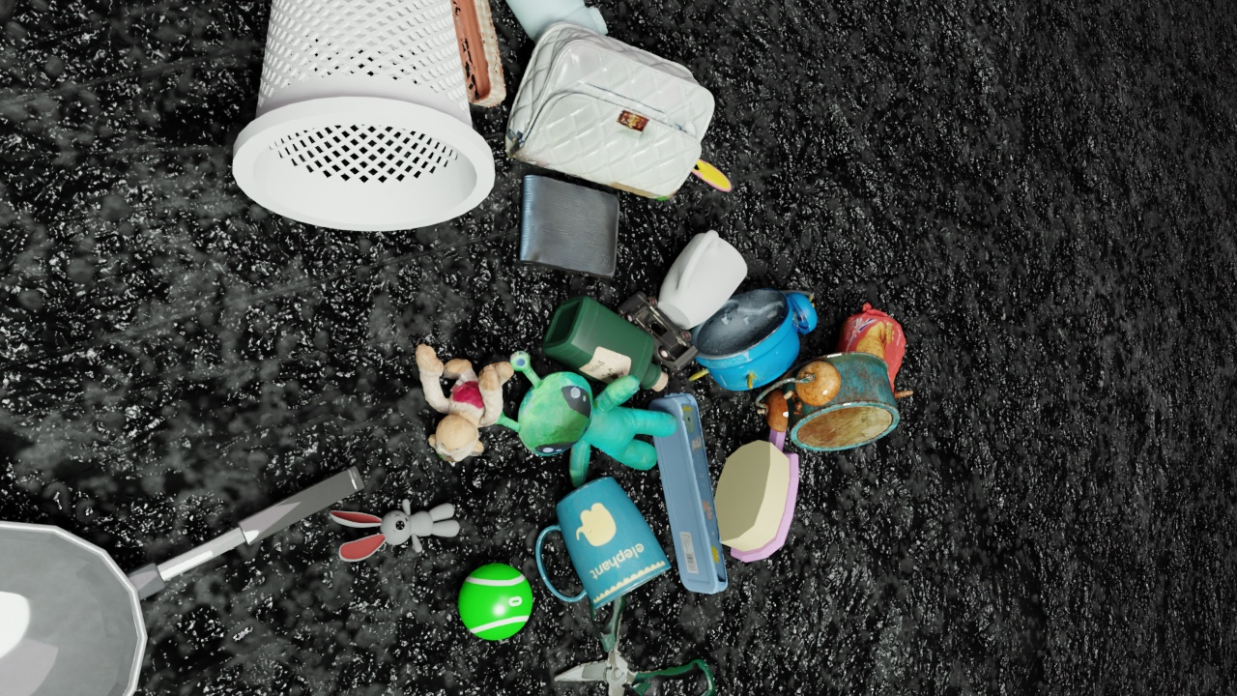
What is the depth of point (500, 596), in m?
0.751
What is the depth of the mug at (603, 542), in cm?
83.8
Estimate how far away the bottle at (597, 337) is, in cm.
88.7
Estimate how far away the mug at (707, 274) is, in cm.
93.8
